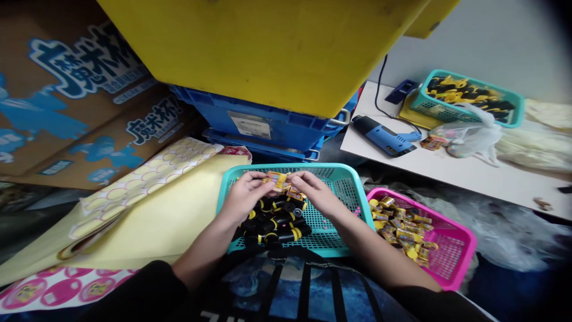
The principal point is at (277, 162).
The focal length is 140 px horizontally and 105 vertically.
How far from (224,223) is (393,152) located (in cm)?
57.4

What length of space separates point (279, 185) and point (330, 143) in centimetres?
64.3

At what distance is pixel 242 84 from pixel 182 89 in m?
0.162

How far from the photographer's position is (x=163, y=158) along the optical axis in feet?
1.554

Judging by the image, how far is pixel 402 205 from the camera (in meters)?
0.564

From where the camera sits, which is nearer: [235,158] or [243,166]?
[243,166]

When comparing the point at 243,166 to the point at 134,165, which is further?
the point at 134,165

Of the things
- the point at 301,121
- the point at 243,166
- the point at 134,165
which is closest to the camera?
the point at 301,121

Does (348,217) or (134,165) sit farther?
(134,165)

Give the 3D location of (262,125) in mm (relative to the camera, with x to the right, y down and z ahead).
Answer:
(-42, -132, 380)

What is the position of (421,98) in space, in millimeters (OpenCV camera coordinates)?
(557, -327, 543)

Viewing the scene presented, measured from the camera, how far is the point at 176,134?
0.534 meters

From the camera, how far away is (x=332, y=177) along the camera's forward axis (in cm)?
43.8

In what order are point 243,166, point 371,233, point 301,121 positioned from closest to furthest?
point 371,233 → point 301,121 → point 243,166

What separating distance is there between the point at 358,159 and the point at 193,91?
31.34 inches

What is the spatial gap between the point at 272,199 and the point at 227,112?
32.3 cm

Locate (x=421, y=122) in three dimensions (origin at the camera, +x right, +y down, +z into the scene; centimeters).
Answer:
(61.1, -22.3, 59.3)

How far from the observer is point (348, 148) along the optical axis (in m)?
0.517

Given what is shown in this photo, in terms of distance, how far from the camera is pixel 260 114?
0.318 meters

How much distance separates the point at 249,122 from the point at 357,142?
404 millimetres

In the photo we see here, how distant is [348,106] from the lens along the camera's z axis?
30.5 cm

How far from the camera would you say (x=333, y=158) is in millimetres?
804

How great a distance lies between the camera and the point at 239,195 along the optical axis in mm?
238
